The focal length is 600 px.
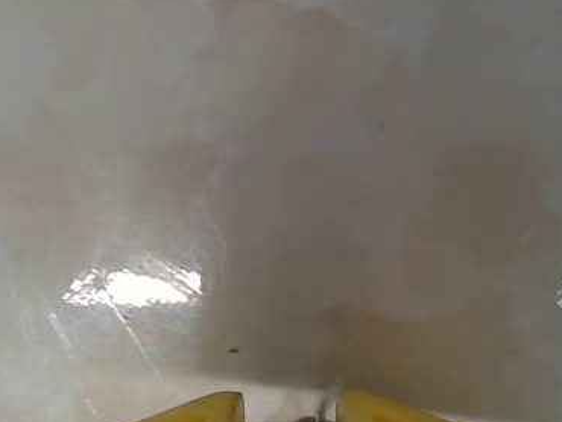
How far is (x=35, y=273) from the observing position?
103 millimetres

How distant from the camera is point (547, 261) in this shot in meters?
0.087

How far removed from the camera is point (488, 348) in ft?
0.308

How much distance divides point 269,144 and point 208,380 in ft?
0.144

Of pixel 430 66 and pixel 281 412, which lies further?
pixel 281 412

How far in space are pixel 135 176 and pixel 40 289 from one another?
2.9 centimetres

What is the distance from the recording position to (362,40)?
8.0 cm

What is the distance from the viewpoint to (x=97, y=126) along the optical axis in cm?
9.1

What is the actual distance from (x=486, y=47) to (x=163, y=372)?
0.075 meters

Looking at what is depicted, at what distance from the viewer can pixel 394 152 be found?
85 mm

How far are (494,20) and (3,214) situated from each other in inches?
3.22

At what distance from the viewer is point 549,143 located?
0.081 meters

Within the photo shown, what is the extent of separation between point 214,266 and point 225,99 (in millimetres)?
27

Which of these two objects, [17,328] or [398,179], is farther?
[17,328]

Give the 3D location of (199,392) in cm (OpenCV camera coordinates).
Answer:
(-1.4, 3.2, 10.6)

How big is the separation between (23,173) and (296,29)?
50 mm

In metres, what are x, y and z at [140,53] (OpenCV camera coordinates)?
(-0.020, -0.023, 0.086)

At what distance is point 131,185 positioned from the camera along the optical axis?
94 millimetres

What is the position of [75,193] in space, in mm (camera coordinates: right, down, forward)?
(-33, -3, 96)

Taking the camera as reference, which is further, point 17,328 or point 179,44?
point 17,328

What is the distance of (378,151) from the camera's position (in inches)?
3.37
